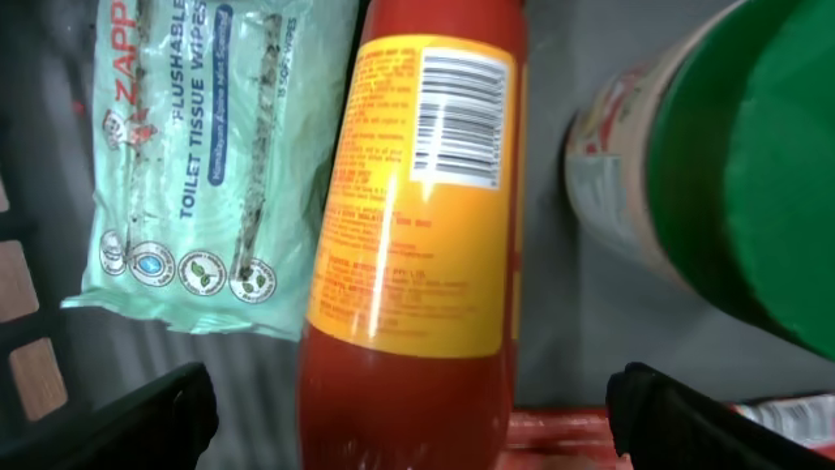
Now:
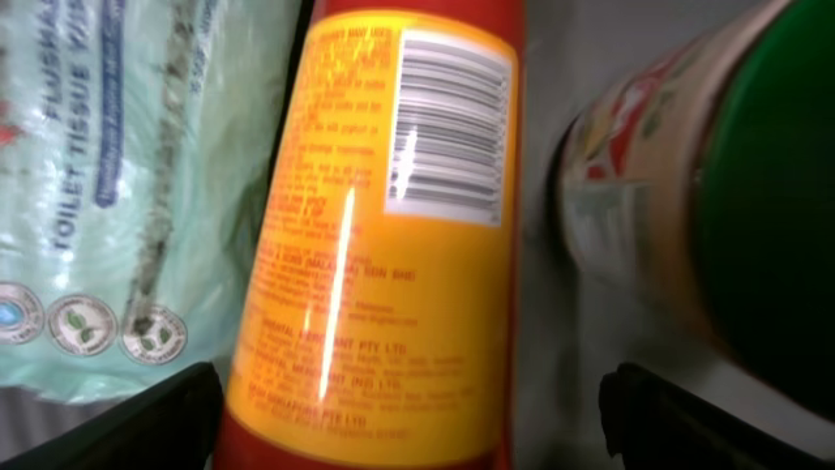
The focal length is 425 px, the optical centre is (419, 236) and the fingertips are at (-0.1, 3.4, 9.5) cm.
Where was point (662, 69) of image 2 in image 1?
[639, 68]
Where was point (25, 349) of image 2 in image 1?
[163, 291]
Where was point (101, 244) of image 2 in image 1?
[214, 212]
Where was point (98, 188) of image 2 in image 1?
[211, 171]
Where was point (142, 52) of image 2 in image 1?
[244, 68]
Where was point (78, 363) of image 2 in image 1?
[200, 301]
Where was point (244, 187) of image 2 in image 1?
[316, 167]
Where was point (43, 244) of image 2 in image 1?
[174, 213]
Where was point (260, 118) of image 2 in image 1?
[327, 113]
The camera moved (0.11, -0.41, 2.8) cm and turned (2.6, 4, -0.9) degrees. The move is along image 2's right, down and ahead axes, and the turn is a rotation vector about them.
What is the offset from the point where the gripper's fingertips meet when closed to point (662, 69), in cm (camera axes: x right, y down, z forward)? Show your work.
Same point in image 1: (639, 68)
Lens distortion: small
Without the rotation = (639, 68) rotated by (-2.6, -4, 0.9) degrees = (602, 98)
Parallax in x = 602 - 662 = -60 px
Pixels from centre = 602 - 419 = 183 px
Depth = (focal length · move right - pixels from centre · move ahead) / parallax = (425 · 0.11 - 183 · 2.8) / (-60) = (46.75 - 512.4) / (-60) = -465.65 / (-60) = 7.8 cm
Right of the camera = (x - centre x) · depth / focal length = (662 - 419) · 7.8 / 425 = 4.5 cm
Down from the camera = (y - centre y) · depth / focal length = (69 - 236) · 7.8 / 425 = -3.1 cm
Offset = (right, down, depth) - fingertips = (4.5, -3.1, 7.8) - (-0.1, 3.4, 9.5) = (4.6, -6.5, -1.7) cm
Between the fingers? no
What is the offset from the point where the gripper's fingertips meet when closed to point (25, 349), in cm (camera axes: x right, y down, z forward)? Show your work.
Same point in image 1: (163, 291)
Lens distortion: small
Without the rotation = (163, 291) rotated by (-2.6, -4, 0.9) degrees = (118, 309)
Parallax in x = 118 - 25 = 93 px
Pixels from centre = 118 - 419 = -301 px
Depth = (focal length · move right - pixels from centre · move ahead) / parallax = (425 · 0.11 - (-301) · 2.8) / 93 = (46.75 - (-842.8)) / 93 = 889.55 / 93 = 9.6 cm
Right of the camera = (x - centre x) · depth / focal length = (25 - 419) · 9.6 / 425 = -8.9 cm
Down from the camera = (y - centre y) · depth / focal length = (349 - 236) · 9.6 / 425 = 2.6 cm
Offset = (right, down, depth) - fingertips = (-8.9, 2.6, 9.6) - (-0.1, 3.4, 9.5) = (-8.8, -0.8, 0.1) cm
Between the fingers? no
